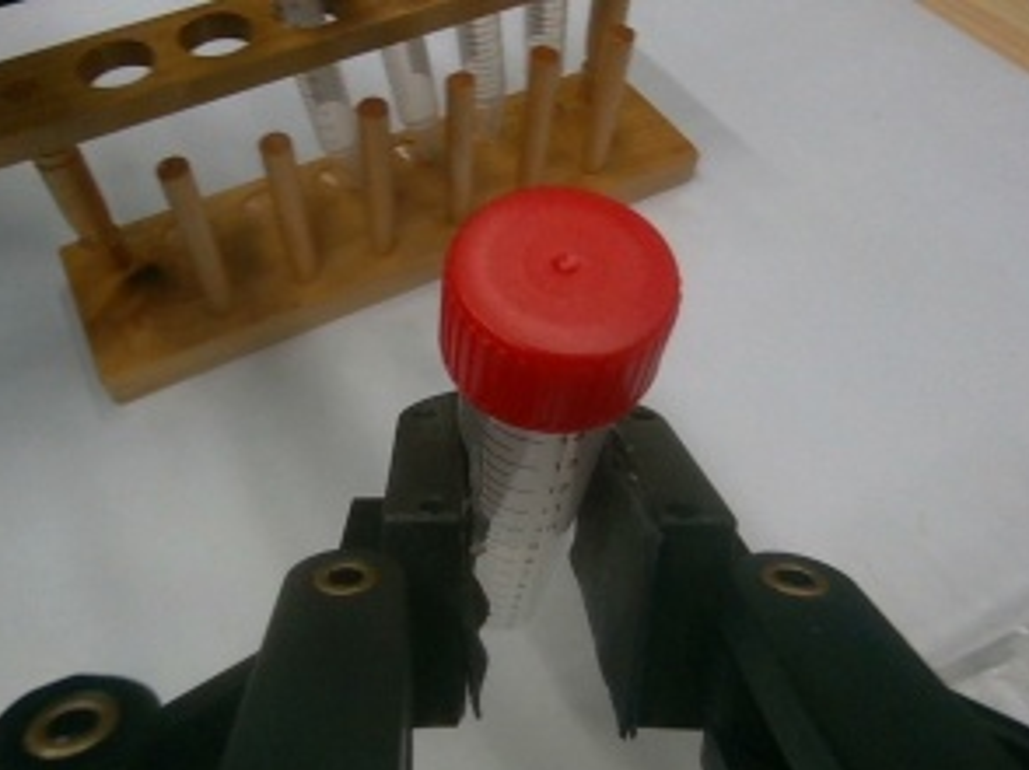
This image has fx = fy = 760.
Q1. Please determine how far apart the red cap at pixel (561, 271) and the wooden tube rack at pixel (201, 281) are.
Options: 8 cm | 13 cm | 34 cm | 21 cm
A1. 21 cm

Q2. Determine the physical width of the red cap. Roughly is fine.
A2. 2 cm.

Q3. depth from camera for the wooden tube rack
Options: 25 cm | 44 cm
A3. 25 cm

